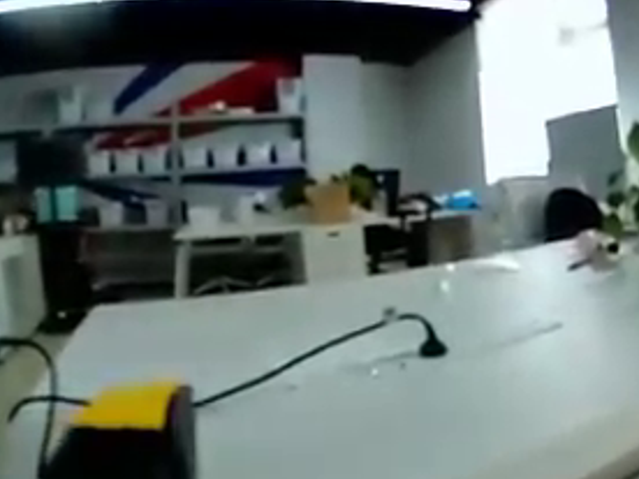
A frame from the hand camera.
If you stretched a string from the spot at pixel <174, 350> straight to the spot at pixel <431, 61>, how long would it be? Report lengths in metres. Use a full sentence.

Taking depth into account, the spot at pixel <174, 350> and the spot at pixel <431, 61> are 5.07 metres apart.

If you stretched a string from the spot at pixel <596, 362> straight to the spot at pixel <144, 283>, how long would it be? Report lengths in metres. Use a full sentence.

Taking depth into account, the spot at pixel <596, 362> and the spot at pixel <144, 283> are 5.07 metres apart.

If you stretched a string from the spot at pixel <306, 56> straight to the spot at pixel <531, 433>, how long would it be? Report lengths in metres. Use a full sentence.

Taking depth into account, the spot at pixel <306, 56> and the spot at pixel <531, 433> are 5.35 metres apart.

how far away is the spot at pixel <318, 123> from the camera in this shot
Report lengths in metres. Use a full sentence.

The spot at pixel <318, 123> sits 5.27 metres from the camera.

